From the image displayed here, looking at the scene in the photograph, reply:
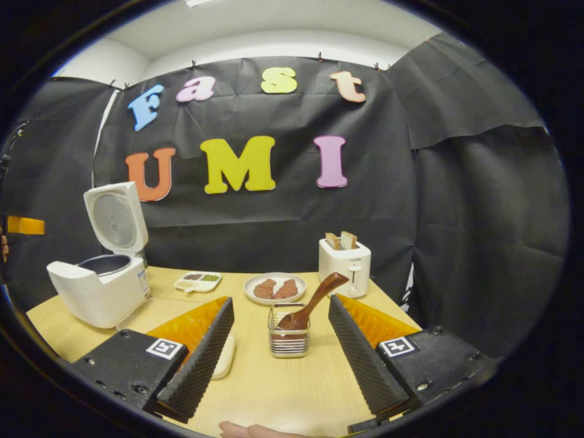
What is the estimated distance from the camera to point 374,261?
0.954 m

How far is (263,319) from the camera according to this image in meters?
0.440

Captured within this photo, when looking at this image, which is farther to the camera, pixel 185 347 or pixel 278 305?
pixel 278 305

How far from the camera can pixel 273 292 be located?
1.923ft

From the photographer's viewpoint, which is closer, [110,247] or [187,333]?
[187,333]

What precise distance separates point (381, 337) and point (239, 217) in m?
0.920

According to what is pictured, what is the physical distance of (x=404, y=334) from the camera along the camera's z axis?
0.075 m

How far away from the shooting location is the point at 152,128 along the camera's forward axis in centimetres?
73.8

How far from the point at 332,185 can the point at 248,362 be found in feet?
2.867

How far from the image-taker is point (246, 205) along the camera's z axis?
94.0 cm

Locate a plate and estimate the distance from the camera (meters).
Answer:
(275, 288), 0.617 meters

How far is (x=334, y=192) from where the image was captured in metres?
0.934

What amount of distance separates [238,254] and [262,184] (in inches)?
16.50

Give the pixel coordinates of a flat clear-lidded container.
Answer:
[223, 360]

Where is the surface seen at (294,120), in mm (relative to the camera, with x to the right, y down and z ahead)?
(24, -565, 871)

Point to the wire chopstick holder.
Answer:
(289,339)

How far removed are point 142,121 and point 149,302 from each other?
1.107 metres

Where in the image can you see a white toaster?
[344, 267]

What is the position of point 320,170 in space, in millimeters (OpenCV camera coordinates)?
(144, -271, 923)

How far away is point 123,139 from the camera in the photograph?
66.8cm

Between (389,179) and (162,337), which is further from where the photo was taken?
(389,179)

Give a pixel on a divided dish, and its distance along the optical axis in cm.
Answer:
(197, 280), 62.5 cm
